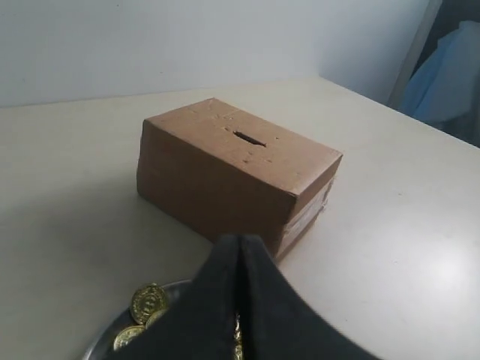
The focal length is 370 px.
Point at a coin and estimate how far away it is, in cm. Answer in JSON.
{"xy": [148, 299], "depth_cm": 31.6}
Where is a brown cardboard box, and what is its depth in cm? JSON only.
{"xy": [222, 169], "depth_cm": 36.9}
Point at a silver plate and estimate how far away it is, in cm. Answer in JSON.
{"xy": [100, 348], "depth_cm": 28.1}
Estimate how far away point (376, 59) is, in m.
1.290
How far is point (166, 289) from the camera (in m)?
0.329
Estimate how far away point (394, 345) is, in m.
0.345
